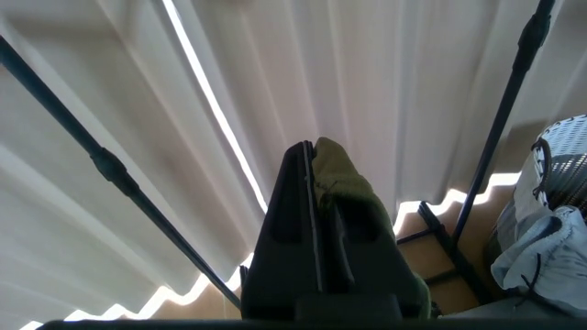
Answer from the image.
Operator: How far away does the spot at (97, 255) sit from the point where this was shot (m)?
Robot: About 0.948 m.
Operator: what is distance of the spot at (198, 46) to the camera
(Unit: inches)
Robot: About 20.7 in.
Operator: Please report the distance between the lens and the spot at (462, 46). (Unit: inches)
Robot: About 27.8 in.
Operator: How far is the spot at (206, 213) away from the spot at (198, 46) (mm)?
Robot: About 537 mm.
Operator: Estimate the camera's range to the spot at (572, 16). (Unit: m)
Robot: About 0.709 m.
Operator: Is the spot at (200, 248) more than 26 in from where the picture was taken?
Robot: Yep.
